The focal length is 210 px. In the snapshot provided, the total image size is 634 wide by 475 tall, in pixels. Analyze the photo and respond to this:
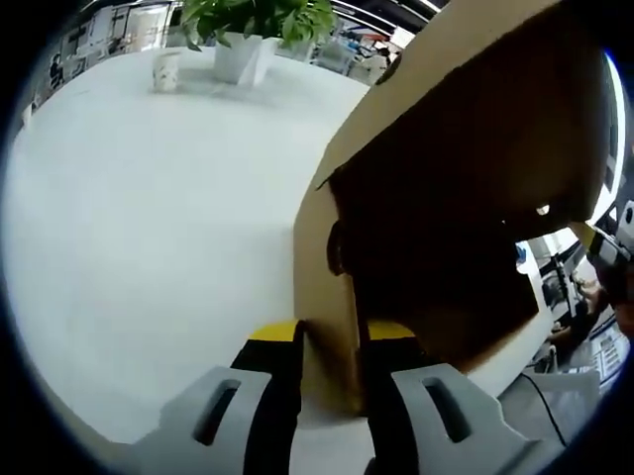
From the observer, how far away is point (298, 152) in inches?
10.83

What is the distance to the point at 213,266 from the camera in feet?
0.487

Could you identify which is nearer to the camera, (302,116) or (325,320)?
(325,320)

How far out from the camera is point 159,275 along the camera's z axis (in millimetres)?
124

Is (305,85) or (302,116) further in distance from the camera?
(305,85)

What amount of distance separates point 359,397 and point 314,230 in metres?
0.104

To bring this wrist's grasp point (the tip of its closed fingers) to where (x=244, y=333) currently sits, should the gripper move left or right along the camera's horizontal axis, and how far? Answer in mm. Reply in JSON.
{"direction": "left", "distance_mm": 56}

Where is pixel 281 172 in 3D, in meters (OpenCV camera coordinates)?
(-0.052, -0.069, 0.239)

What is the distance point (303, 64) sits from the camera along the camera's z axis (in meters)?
0.704

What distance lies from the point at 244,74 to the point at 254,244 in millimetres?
413

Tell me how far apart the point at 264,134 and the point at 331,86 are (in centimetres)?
45.8

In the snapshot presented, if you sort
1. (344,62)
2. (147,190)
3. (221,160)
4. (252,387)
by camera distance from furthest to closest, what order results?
1. (344,62)
2. (221,160)
3. (147,190)
4. (252,387)

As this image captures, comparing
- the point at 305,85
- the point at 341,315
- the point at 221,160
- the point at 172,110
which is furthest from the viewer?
the point at 305,85

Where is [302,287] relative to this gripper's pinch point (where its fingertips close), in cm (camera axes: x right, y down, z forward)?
(-1.4, -1.1, 1.9)

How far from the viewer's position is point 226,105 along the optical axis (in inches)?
11.46

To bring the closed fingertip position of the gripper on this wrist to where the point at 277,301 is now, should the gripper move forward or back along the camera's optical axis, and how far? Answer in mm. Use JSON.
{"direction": "forward", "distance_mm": 30}

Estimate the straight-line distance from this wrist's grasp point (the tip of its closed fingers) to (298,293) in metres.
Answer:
0.032

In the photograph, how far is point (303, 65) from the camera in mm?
689

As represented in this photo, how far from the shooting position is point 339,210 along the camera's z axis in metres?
0.115

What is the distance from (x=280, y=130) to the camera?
29.5 cm

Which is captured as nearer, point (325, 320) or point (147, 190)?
point (325, 320)

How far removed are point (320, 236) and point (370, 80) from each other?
2.910 meters

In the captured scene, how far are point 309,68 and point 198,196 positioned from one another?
0.807 metres

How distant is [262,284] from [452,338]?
0.635ft

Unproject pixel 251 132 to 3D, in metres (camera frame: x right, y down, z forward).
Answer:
(-0.108, -0.143, 0.267)

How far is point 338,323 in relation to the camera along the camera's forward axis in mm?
88

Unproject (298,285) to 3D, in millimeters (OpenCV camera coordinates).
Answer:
(-21, 41, 155)
